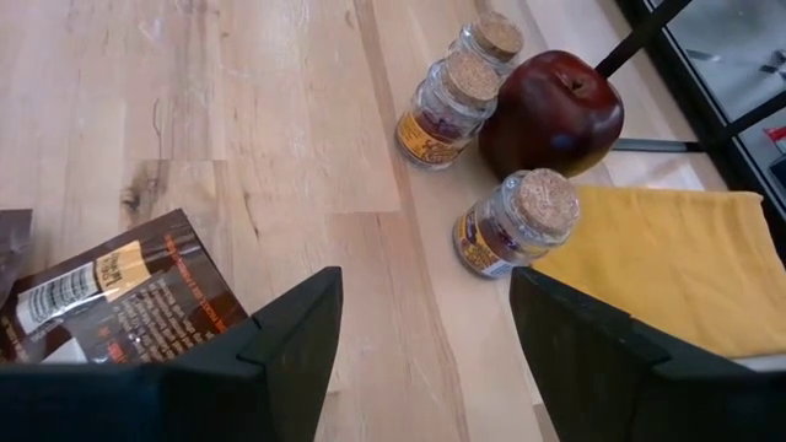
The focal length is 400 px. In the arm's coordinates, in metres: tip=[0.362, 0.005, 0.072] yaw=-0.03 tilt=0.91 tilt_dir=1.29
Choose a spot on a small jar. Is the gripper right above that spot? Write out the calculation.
Small jar: pixel (517, 225)
Spot straight below the gripper: (359, 346)
Gap right in the image ≈ 0.059 m
Gap up in the image ≈ 0.048 m
Image right, in the arm's axes = (cos(yaw), sin(yaw)) = (cos(-0.03), sin(-0.03)) = (1.000, -0.030)
Image up, in the arm's axes = (-sin(yaw), cos(yaw)) = (0.030, 1.000)
Move = gap right × image right + gap up × image up = 0.059 × (1.000, -0.030) + 0.048 × (0.030, 1.000) = (0.060, 0.046) m
Goal = tip + move = (0.362, 0.005) + (0.060, 0.046) = (0.422, 0.051) m
Length of the move = √(0.060² + 0.046²) = 0.076 m
Lined up (within 0.02 m)? 0.076 ≥ 0.02, so no
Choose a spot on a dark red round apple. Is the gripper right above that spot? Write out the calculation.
Dark red round apple: pixel (553, 129)
Spot straight below the gripper: (359, 346)
Gap right in the image ≈ 0.080 m
Gap up in the image ≈ 0.098 m
Image right, in the arm's axes = (cos(yaw), sin(yaw)) = (cos(-0.03), sin(-0.03)) = (1.000, -0.030)
Image up, in the arm's axes = (-sin(yaw), cos(yaw)) = (0.030, 1.000)
Move = gap right × image right + gap up × image up = 0.080 × (1.000, -0.030) + 0.098 × (0.030, 1.000) = (0.083, 0.096) m
Goal = tip + move = (0.362, 0.005) + (0.083, 0.096) = (0.445, 0.101) m
Length of the move = √(0.083² + 0.096²) = 0.127 m
Lined up (within 0.02 m)? 0.127 ≥ 0.02, so no
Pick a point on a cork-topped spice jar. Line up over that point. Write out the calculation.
Cork-topped spice jar: pixel (489, 38)
Spot straight below the gripper: (359, 346)
Gap right in the image ≈ 0.049 m
Gap up in the image ≈ 0.153 m
Image right, in the arm's axes = (cos(yaw), sin(yaw)) = (cos(-0.03), sin(-0.03)) = (1.000, -0.030)
Image up, in the arm's axes = (-sin(yaw), cos(yaw)) = (0.030, 1.000)
Move = gap right × image right + gap up × image up = 0.049 × (1.000, -0.030) + 0.153 × (0.030, 1.000) = (0.054, 0.152) m
Goal = tip + move = (0.362, 0.005) + (0.054, 0.152) = (0.416, 0.157) m
Length of the move = √(0.054² + 0.152²) = 0.161 m
Lined up before moving (within 0.02 m)? 0.161 ≥ 0.02, so no
